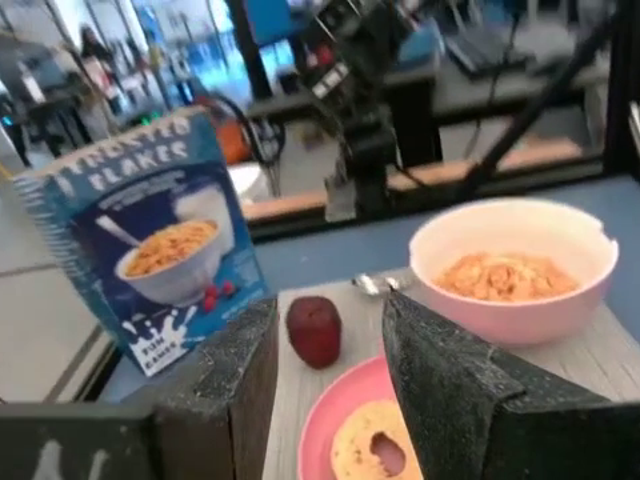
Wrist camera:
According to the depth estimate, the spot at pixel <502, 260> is 42.7 cm from the camera.
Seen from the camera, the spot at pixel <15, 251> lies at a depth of 322.7 cm.
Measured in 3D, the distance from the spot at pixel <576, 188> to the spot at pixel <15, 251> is 378.7 cm.
